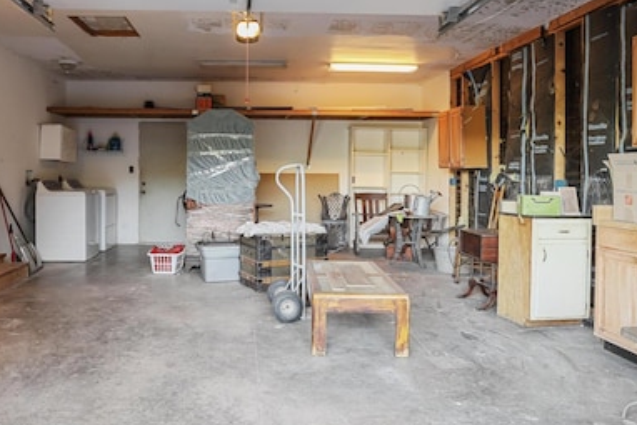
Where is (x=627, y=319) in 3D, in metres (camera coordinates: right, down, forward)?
(2.09, 0.71, 3.61)

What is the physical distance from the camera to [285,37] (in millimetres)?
5362

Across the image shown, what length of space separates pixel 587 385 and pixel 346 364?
4.84ft

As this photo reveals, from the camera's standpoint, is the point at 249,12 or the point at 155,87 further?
the point at 155,87

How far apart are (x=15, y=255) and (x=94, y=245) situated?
1.27 meters

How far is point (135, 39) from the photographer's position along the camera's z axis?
5.28 m

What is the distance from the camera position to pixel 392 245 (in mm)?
7435

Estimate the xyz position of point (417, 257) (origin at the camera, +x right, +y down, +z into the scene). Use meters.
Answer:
(1.35, 0.61, 7.00)

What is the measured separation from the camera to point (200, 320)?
13.5 feet

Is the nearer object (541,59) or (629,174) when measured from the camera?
(629,174)

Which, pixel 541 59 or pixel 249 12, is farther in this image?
pixel 541 59

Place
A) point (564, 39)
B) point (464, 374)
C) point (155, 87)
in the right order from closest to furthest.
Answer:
1. point (464, 374)
2. point (564, 39)
3. point (155, 87)

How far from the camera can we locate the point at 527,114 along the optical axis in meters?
5.49

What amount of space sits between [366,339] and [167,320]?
1.70 metres

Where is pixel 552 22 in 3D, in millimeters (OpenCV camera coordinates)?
(2301, -1920, 4924)

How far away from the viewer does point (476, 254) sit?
5.17m

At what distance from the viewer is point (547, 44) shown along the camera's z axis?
5.12 metres

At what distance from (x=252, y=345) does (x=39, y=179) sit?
4994 millimetres

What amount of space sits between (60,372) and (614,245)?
3934mm

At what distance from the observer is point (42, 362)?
307 cm

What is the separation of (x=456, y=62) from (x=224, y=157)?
3.56 metres

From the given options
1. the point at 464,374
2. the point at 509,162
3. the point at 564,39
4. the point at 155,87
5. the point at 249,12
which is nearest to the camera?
the point at 464,374

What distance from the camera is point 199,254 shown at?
243 inches
